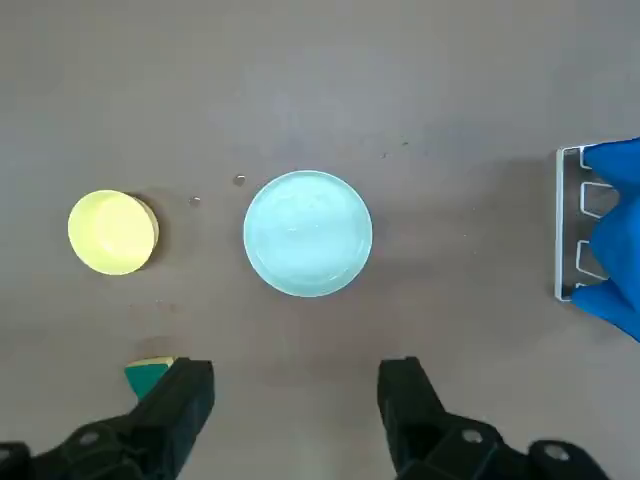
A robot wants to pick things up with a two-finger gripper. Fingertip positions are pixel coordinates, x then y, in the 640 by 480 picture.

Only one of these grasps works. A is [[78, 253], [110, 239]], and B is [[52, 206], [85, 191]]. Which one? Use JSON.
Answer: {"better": "A", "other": "finger_hits_object"}

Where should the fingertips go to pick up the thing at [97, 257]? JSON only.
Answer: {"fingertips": [[131, 250], [141, 273]]}

